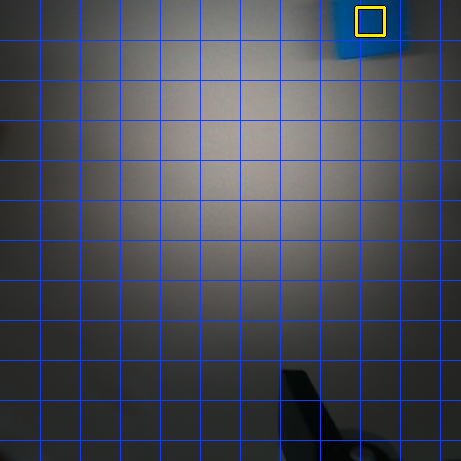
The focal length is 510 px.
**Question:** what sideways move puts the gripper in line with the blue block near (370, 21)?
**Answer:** right by 16.5 centimeters

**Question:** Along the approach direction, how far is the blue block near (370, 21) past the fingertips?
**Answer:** about 23.8 centimeters

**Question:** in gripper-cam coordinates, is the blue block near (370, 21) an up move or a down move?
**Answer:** up

